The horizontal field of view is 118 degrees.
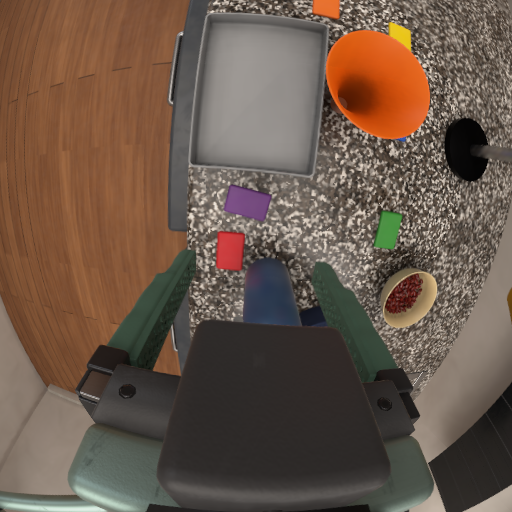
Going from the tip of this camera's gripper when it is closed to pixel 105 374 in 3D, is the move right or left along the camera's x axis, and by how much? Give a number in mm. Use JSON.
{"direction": "left", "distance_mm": 46}

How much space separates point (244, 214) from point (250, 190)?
0.03 m

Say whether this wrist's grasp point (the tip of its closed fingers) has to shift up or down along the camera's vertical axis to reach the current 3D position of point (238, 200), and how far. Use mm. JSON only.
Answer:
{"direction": "up", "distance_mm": 83}

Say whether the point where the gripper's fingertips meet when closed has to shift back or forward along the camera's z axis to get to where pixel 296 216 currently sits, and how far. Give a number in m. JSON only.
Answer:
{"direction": "forward", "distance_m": 0.179}

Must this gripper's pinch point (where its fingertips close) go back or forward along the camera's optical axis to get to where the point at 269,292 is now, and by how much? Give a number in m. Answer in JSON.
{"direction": "forward", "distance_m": 0.112}

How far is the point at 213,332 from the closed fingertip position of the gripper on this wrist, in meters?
0.12

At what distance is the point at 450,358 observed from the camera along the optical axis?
4.367 ft

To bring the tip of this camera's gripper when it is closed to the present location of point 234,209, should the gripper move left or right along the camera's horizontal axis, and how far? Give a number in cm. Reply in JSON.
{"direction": "left", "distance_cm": 2.9}

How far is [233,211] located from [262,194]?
4.6 centimetres

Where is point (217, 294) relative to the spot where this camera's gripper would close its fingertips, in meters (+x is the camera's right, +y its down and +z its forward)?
(-0.062, 0.055, 0.230)

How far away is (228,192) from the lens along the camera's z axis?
0.33 m

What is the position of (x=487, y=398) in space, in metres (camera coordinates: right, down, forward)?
(1.448, 0.891, 0.875)

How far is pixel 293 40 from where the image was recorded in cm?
24.3

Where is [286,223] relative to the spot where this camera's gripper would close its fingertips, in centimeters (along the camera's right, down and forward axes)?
(4.4, -5.4, 18.3)

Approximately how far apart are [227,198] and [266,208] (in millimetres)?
55

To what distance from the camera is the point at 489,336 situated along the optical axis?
1.01 m

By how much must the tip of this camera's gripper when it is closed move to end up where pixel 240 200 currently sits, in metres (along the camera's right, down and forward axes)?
(-0.021, -0.083, 0.162)

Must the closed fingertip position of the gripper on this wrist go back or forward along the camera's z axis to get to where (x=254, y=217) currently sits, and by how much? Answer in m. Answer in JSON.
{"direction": "forward", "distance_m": 0.172}

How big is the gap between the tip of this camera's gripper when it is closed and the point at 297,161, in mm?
206

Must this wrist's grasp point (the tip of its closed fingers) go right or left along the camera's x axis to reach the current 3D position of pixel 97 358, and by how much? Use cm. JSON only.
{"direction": "left", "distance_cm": 5.1}
